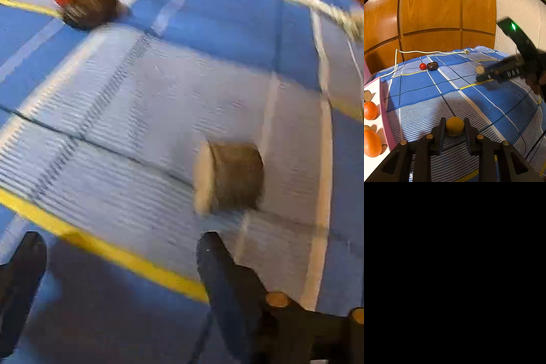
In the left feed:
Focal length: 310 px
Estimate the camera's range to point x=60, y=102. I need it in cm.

16.6

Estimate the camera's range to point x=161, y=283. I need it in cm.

12.4

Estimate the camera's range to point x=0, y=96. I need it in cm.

16.1

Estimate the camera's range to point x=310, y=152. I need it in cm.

17.5

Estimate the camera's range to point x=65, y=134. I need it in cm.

15.4

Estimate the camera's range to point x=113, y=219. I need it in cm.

13.5

